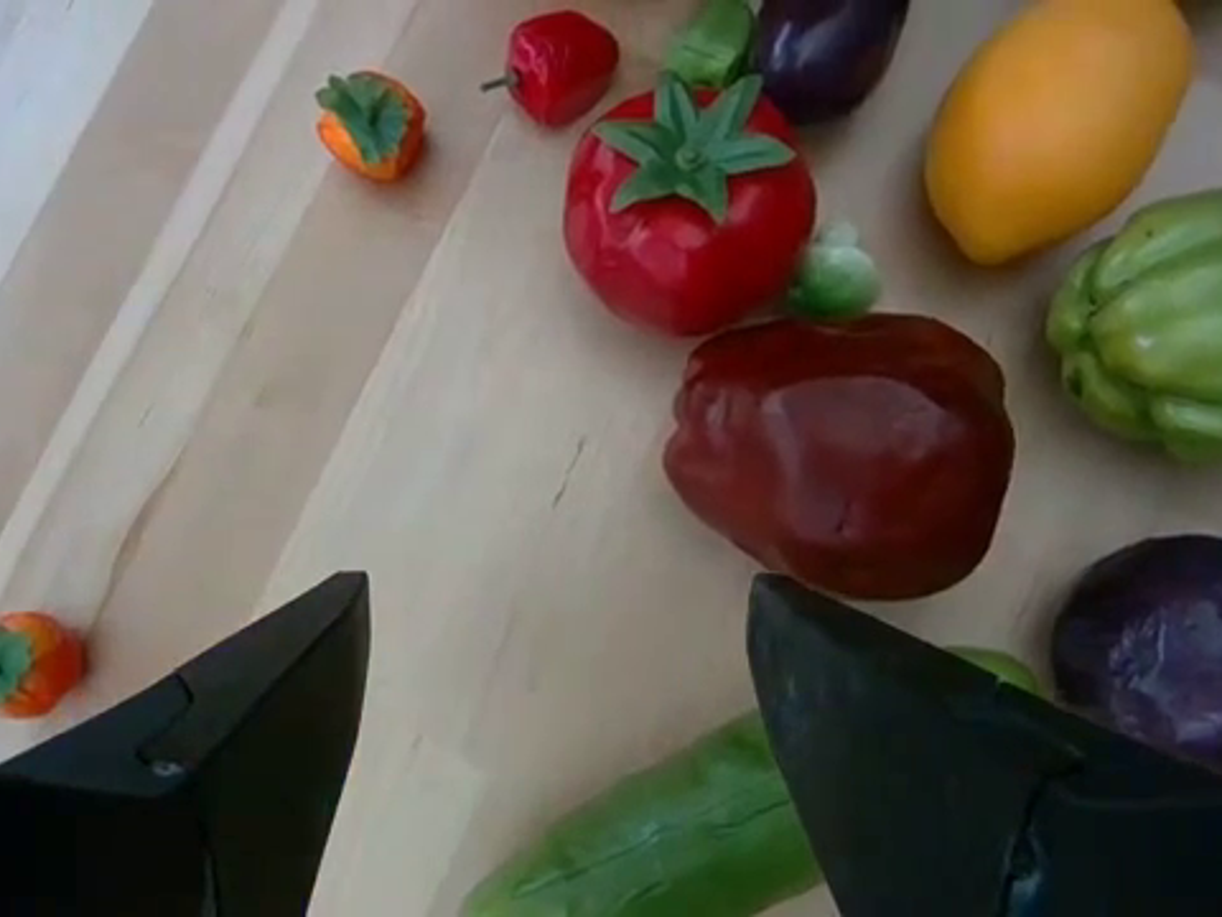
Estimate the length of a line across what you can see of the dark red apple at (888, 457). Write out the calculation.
Actual size ≈ 8.2 cm
Edge pixels: (663, 457), (1011, 457)
Size in pixels = 1011 - 663 = 348 px
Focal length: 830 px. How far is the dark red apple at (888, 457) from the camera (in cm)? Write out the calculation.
Depth = focal length × actual size / size in pixels = 830 × 8.2 / 348 = 19.6 cm
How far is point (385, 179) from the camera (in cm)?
28.0
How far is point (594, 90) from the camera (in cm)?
27.2
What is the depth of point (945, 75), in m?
0.27
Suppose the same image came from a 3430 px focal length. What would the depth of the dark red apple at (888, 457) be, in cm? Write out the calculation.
Depth = focal length × actual size / size in pixels = 3430 × 8.2 / 348 = 80.8 cm
